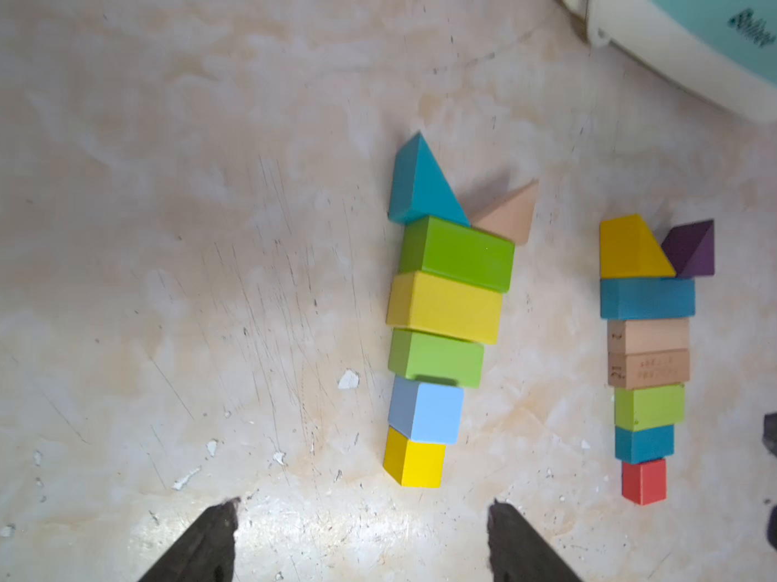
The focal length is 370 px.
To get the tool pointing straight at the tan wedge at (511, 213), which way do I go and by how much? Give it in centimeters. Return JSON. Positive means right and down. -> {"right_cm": 9.3, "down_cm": -4.0}
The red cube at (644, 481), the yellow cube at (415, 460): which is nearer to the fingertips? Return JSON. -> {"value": "yellow cube"}
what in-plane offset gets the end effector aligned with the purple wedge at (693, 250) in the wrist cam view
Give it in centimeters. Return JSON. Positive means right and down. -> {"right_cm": 25.9, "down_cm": -0.3}
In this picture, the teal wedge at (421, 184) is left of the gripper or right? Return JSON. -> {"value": "right"}
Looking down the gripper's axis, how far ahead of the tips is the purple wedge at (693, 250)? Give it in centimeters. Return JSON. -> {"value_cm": 21.1}
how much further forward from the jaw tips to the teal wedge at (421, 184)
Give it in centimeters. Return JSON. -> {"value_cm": 14.5}
